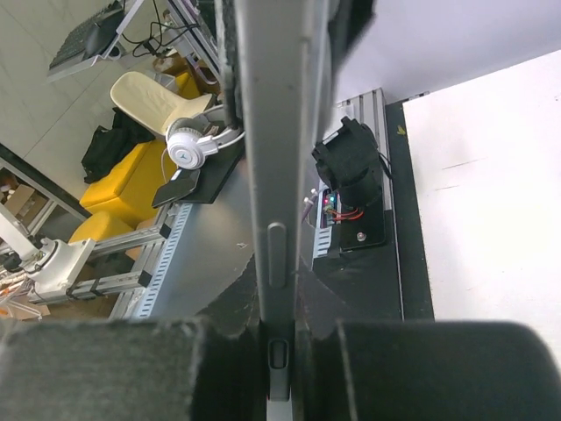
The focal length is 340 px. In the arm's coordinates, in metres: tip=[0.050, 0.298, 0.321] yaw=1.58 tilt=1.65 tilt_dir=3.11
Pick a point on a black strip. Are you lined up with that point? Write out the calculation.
Black strip: at (415, 287)
Spot straight below the gripper: below the image
Gap right in the image ≈ 0.033 m
Gap up in the image ≈ 0.148 m
Image right, in the arm's axes = (cos(yaw), sin(yaw)) = (cos(1.58), sin(1.58)) = (-0.009, 1.000)
Image up, in the arm's axes = (-sin(yaw), cos(yaw)) = (-1.000, -0.009)
Move = gap right × image right + gap up × image up = 0.033 × (-0.009, 1.000) + 0.148 × (-1.000, -0.009) = (-0.148, 0.032) m
Goal = tip + move = (0.050, 0.298) + (-0.148, 0.032) = (-0.098, 0.330) m
Length of the move = √((-0.148)² + 0.032²) = 0.151 m
Lined up (within 0.02 m)? 0.151 ≥ 0.02, so no
